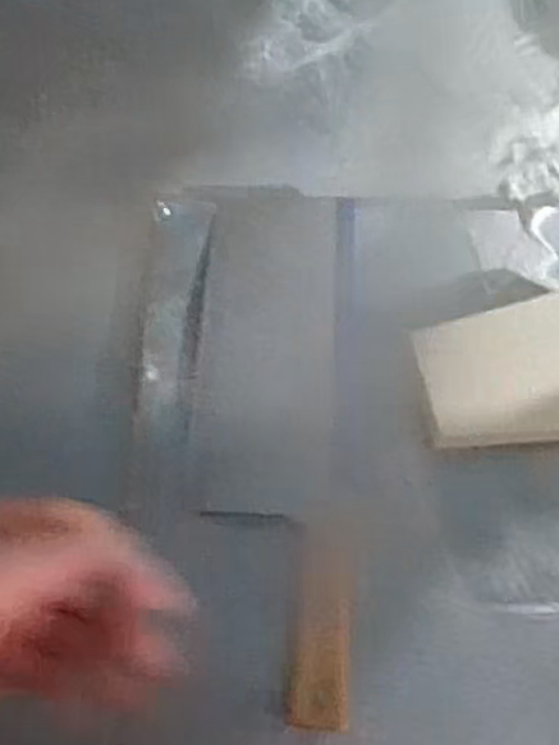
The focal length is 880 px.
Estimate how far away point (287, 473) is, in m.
0.515
